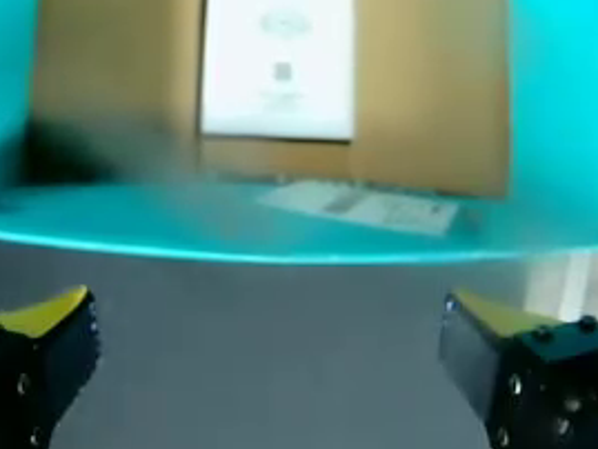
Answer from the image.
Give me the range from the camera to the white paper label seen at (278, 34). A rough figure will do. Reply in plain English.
The depth is 33 centimeters.

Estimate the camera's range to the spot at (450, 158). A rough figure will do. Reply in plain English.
I'd say 35 centimeters.

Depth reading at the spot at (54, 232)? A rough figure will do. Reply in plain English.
The camera is 19 centimeters from the spot at (54, 232).

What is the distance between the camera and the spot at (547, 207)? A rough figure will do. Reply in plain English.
Around 31 centimeters.

